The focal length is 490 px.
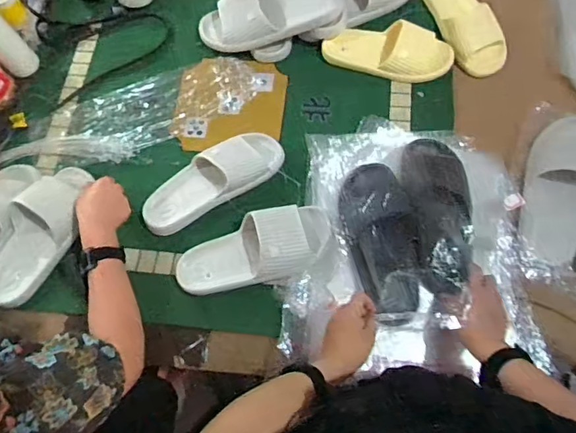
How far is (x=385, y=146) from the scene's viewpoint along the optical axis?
85.3cm

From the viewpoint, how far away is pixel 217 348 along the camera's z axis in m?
0.771

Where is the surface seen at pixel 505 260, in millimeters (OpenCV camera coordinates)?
(328, 66, 739)

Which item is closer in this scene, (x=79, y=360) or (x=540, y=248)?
(x=79, y=360)

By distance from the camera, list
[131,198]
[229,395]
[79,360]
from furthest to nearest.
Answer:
[131,198]
[229,395]
[79,360]

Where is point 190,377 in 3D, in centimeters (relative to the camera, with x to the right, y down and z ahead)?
(-15.3, 25.2, 76.7)

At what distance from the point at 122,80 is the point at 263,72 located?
10.90 inches

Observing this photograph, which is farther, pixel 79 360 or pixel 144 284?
pixel 144 284

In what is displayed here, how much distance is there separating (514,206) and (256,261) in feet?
1.393

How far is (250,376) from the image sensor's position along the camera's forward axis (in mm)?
760

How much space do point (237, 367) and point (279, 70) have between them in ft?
1.810

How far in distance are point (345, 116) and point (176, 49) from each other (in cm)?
36.2

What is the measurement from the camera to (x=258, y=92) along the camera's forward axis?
92.0 cm

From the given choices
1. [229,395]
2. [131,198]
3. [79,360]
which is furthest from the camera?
[131,198]

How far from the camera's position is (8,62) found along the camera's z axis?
3.006 ft

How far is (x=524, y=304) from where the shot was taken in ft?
2.512

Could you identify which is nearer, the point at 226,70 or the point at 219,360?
the point at 219,360

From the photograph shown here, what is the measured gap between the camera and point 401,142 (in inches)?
33.60

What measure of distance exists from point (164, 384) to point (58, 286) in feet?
0.787

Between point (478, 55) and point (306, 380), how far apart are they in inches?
26.23

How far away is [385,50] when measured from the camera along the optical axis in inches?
35.12

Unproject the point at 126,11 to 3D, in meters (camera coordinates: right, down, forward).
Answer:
(-0.335, -0.423, 1.013)

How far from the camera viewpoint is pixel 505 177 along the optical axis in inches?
32.43
